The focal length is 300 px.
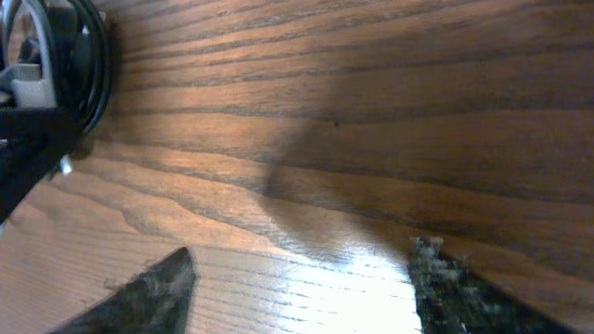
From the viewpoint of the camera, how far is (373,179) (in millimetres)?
103

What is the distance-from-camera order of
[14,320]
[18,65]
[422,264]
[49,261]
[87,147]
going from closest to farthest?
[422,264], [18,65], [87,147], [49,261], [14,320]

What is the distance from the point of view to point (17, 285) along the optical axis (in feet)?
0.75

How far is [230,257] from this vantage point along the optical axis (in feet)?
0.44

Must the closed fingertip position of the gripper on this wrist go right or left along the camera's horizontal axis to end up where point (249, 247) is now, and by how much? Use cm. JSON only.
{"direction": "left", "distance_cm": 1.9}

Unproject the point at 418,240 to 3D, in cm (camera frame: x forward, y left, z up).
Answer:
(9.8, -4.1, -2.5)

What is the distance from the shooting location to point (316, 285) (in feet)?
0.38

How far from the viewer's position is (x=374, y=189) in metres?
0.10

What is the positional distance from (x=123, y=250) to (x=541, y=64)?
19.8 centimetres

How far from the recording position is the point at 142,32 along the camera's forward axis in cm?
14.4

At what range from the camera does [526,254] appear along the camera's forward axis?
8.6cm

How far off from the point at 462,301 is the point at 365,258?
0.142 ft

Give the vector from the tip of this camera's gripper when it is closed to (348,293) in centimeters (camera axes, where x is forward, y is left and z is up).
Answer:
(1.6, -2.0, -1.2)

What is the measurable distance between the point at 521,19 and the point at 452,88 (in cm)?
2.4

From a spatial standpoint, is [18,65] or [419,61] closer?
[419,61]

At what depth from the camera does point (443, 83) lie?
9.1 centimetres

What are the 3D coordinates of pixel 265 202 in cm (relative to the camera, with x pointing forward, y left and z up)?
(12.3, 1.2, -1.5)

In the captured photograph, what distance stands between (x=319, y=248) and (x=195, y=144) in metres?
0.07

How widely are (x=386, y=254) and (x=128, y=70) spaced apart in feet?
0.48

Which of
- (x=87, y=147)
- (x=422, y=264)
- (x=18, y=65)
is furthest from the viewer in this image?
(x=87, y=147)

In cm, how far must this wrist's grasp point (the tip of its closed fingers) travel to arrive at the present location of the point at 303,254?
2.3

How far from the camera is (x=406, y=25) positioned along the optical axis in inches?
3.69

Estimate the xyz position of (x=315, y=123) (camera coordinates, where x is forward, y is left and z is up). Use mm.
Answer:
(110, -8, 15)

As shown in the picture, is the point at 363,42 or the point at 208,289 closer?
the point at 363,42

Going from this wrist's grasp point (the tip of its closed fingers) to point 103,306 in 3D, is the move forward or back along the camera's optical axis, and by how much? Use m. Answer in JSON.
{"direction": "back", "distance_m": 0.030}

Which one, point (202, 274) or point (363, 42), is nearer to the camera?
point (363, 42)

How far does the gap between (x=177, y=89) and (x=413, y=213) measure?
0.11m
